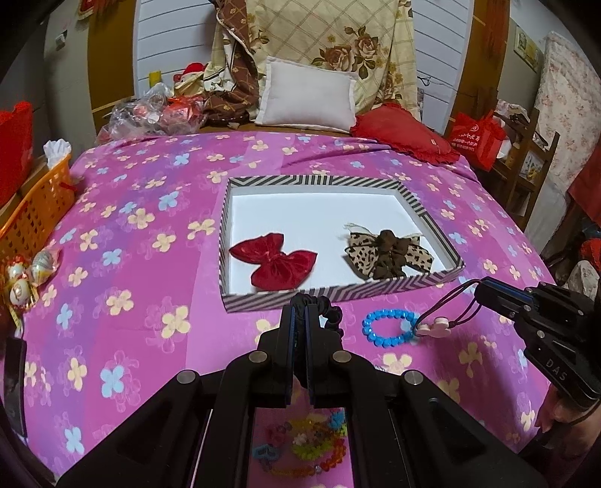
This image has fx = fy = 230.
Camera distance of the black scrunchie seen at x=332, y=317? Give it in centimeters. Just the number.
=> 13.9
Quick one: depth of the red bag seen at x=477, y=139? Give it in centimeters. Just the number.
=> 83.1
Please report the distance between the lens and the leopard-print bow seen at x=391, y=255. Give it in centimeters. Just the number.
=> 28.2
need distance the striped shallow box seen at x=338, y=291 to the white pillow seen at x=308, y=96
Give it in centimeters. Just the number.
=> 84.8
Tell me whether the red cushion seen at x=406, y=131 is closer to the camera than the striped shallow box seen at x=338, y=291. Write 1 for yes and 0 for no.
=> 0
